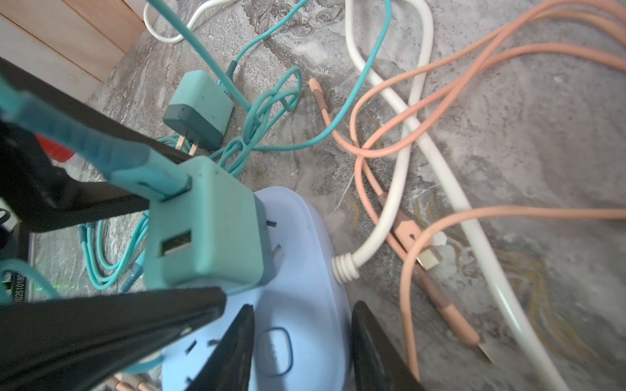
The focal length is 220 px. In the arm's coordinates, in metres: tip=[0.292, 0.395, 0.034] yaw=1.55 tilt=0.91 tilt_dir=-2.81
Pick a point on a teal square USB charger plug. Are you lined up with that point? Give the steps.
Teal square USB charger plug: pixel (209, 230)
Going straight down, the gripper lands at: (295, 316)
Offset right in the picture ~ -0.007 m
Offset up in the picture ~ 0.026 m
Picture right, in the arm's axes = (cos(yaw), sin(yaw)) = (cos(1.55), sin(1.55)) = (0.021, 1.000)
Picture up, in the arm's axes = (-sin(yaw), cos(yaw)) = (-1.000, 0.021)
Move = offset right * picture right + offset up * picture up = -0.007 * (0.021, 1.000) + 0.026 * (-1.000, 0.021) = (-0.026, -0.006) m
Target = tip + move = (0.292, 0.395) + (-0.026, -0.006) = (0.266, 0.389) m
Length of the move = sqrt((-0.026)**2 + (-0.006)**2) = 0.027 m
Lined up (within 0.02 m)? 0.027 >= 0.02, so no
